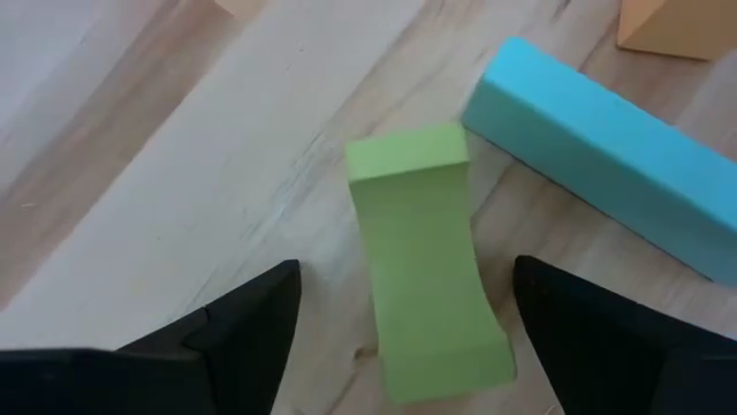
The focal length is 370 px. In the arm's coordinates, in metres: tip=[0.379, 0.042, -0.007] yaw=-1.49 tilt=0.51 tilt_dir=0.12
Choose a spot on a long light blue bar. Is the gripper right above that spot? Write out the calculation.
Long light blue bar: pixel (599, 161)
Where the gripper would land: (406, 276)
Error right in the image ≈ 0.048 m
Error up in the image ≈ 0.028 m
Image right, in the arm's axes = (cos(yaw), sin(yaw)) = (cos(-1.49), sin(-1.49)) = (0.081, -0.997)
Image up, in the arm's axes = (-sin(yaw), cos(yaw)) = (0.997, 0.081)
Move = error right × image right + error up × image up = 0.048 × (0.081, -0.997) + 0.028 × (0.997, 0.081) = (0.032, -0.046) m
Goal = tip + move = (0.379, 0.042) + (0.032, -0.046) = (0.411, -0.004) m
Length of the move = √(0.032² + (-0.046)²) = 0.056 m
Lined up (within 0.02 m)? 0.056 ≥ 0.02, so no
